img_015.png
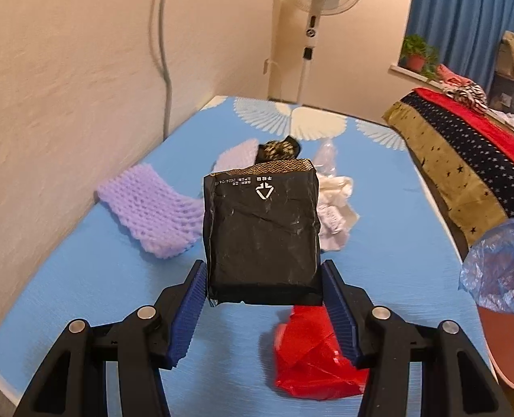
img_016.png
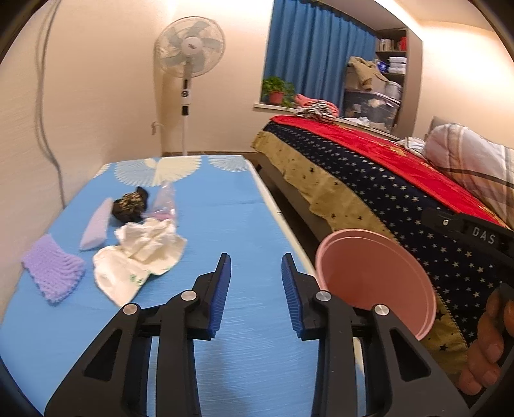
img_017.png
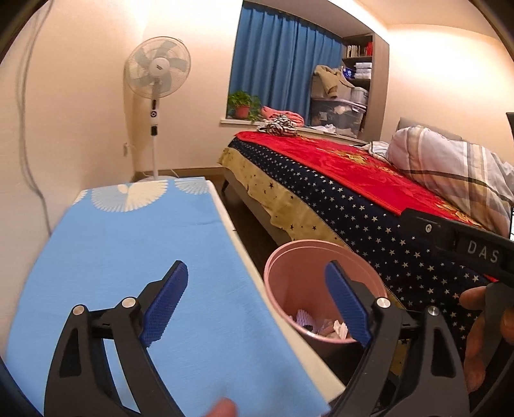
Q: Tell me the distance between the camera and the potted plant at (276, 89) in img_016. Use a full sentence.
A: Along the camera's viewing axis, the potted plant at (276, 89) in img_016 is 1583 mm out.
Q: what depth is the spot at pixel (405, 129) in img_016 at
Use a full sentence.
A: From where the picture was taken, the spot at pixel (405, 129) in img_016 is about 1911 mm away.
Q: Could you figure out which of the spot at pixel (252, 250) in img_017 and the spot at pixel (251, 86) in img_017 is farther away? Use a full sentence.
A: Between the spot at pixel (252, 250) in img_017 and the spot at pixel (251, 86) in img_017, the object deeper in the scene is the spot at pixel (251, 86) in img_017.
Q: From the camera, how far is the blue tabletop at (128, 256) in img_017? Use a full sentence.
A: Along the camera's viewing axis, the blue tabletop at (128, 256) in img_017 is 303 mm out.
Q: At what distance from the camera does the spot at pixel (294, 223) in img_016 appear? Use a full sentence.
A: The spot at pixel (294, 223) in img_016 lies at roughly 946 mm from the camera.
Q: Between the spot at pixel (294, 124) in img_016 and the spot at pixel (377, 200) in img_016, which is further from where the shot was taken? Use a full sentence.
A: When the spot at pixel (377, 200) in img_016 and the spot at pixel (294, 124) in img_016 are compared by camera distance, the farther is the spot at pixel (294, 124) in img_016.
